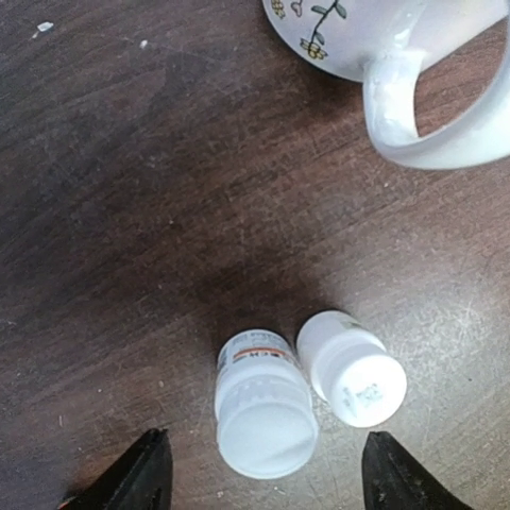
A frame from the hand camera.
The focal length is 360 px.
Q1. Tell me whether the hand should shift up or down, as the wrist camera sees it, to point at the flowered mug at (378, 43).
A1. Move the hand up.

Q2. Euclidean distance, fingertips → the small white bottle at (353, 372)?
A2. Estimated at 3.5 centimeters.

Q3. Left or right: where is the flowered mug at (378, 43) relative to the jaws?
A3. Right, no doubt.

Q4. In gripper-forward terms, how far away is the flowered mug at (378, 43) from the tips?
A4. 5.4 centimeters from the fingertips.

